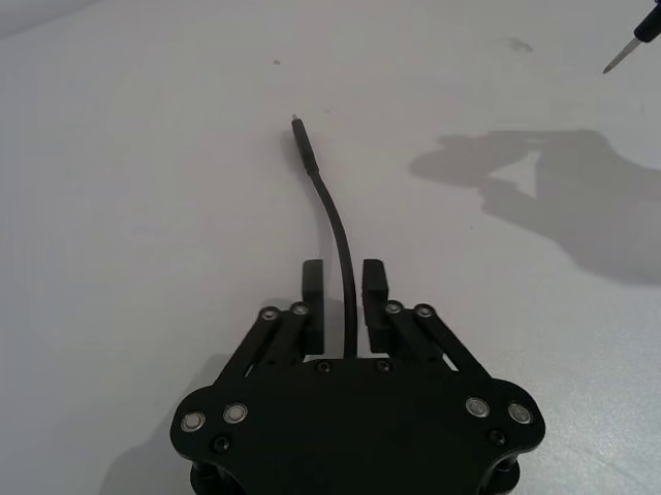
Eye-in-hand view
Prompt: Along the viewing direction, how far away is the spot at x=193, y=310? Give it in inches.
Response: roughly 7.6in

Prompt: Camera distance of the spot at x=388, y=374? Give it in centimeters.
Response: roughly 10.9cm

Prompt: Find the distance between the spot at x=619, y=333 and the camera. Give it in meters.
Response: roughly 0.205m

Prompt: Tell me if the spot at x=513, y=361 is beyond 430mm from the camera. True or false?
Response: false

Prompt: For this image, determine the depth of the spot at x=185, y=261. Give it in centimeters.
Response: roughly 21.0cm

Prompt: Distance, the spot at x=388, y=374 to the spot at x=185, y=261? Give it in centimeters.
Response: roughly 13.8cm

